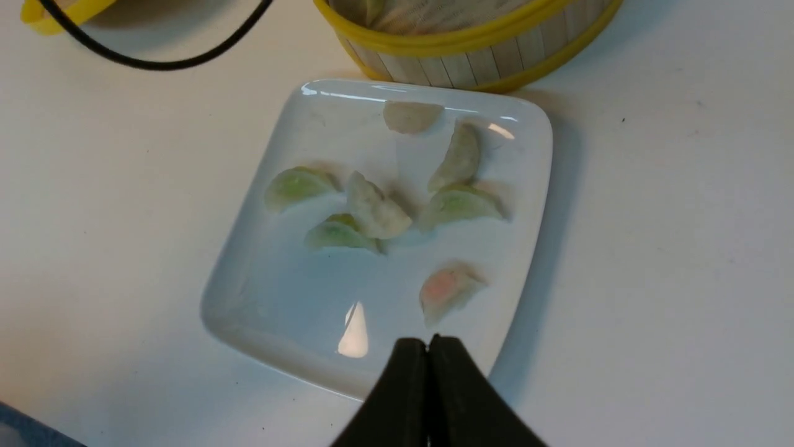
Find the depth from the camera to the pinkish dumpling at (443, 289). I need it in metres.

Approx. 0.386m.

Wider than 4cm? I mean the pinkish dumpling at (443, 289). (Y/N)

N.

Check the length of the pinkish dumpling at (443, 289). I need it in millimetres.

Approx. 44mm.

